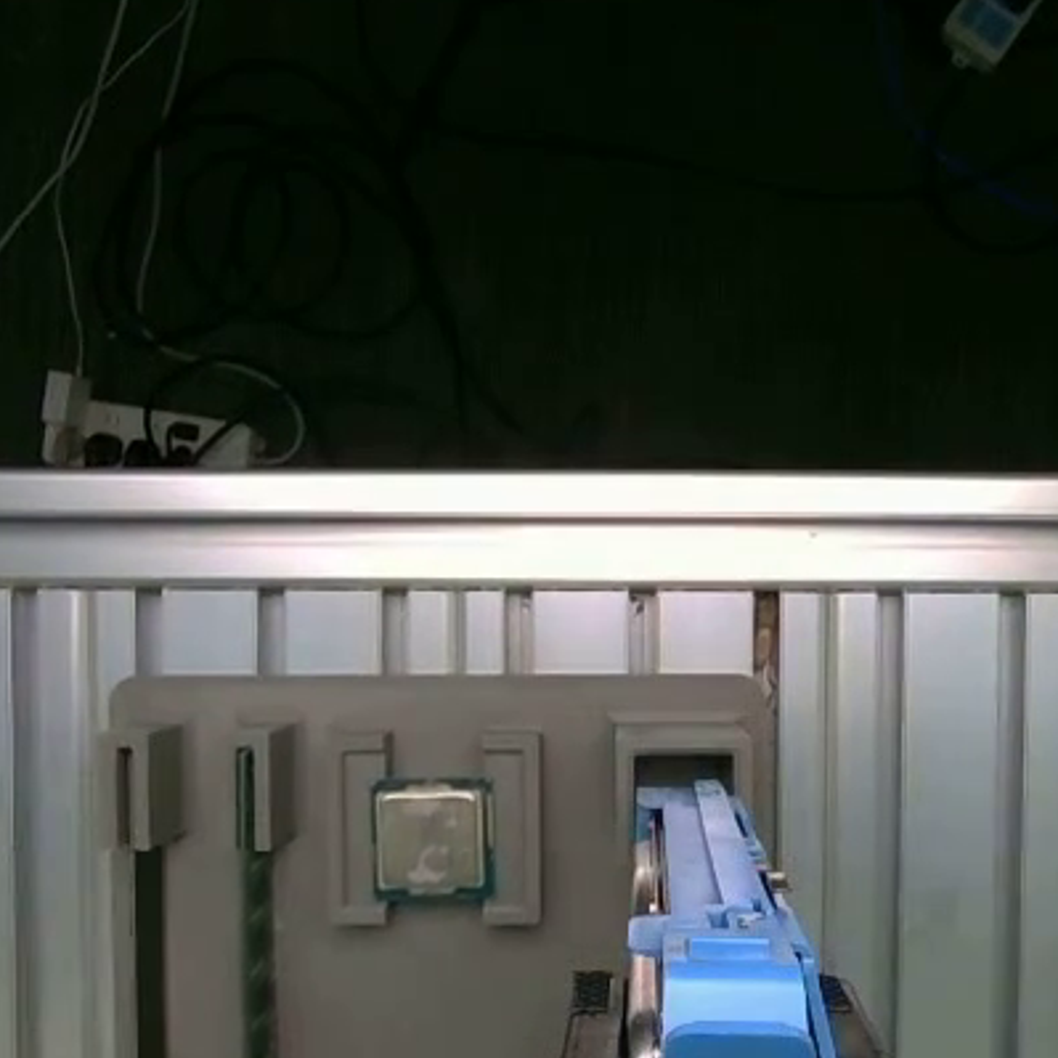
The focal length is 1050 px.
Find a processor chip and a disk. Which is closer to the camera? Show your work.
Processor chip: at (430, 839), depth ≈ 31.7 cm
Disk: at (730, 1019), depth ≈ 12.2 cm
Comparison: 12.2 < 31.7
Closer to the camera: disk
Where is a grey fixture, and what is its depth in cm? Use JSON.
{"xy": [332, 746], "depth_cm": 32.3}
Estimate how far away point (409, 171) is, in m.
1.16
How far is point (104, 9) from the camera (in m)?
1.16
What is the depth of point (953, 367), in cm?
117.2
